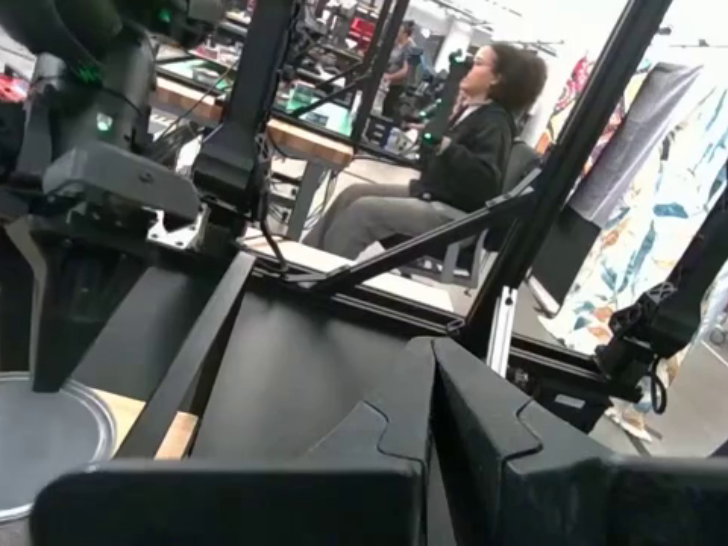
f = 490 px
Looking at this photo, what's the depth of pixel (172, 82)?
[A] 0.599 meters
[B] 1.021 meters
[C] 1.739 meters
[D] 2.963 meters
[C] 1.739 meters
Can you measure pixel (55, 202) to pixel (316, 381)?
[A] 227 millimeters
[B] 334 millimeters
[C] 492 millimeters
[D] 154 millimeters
[B] 334 millimeters
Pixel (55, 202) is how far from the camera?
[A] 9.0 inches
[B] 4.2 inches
[A] 9.0 inches
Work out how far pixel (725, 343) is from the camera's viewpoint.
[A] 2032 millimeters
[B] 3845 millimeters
[B] 3845 millimeters
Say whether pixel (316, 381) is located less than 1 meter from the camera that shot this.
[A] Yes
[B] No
[A] Yes
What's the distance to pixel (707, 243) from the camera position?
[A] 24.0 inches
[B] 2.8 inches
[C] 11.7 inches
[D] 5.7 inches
[A] 24.0 inches
